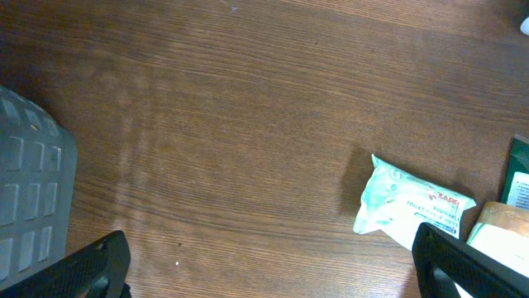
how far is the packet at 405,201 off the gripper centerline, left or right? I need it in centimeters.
right: 13.9 centimeters
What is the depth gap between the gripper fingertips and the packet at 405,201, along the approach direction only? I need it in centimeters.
about 14.3 centimeters
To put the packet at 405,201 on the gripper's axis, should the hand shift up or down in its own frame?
down
